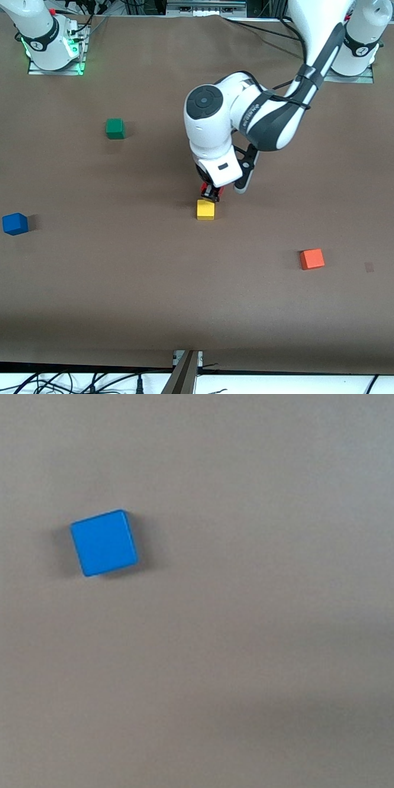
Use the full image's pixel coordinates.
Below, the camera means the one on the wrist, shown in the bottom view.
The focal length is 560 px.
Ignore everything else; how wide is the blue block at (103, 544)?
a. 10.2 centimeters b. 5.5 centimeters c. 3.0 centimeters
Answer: b
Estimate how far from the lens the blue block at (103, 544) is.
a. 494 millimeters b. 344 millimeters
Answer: a
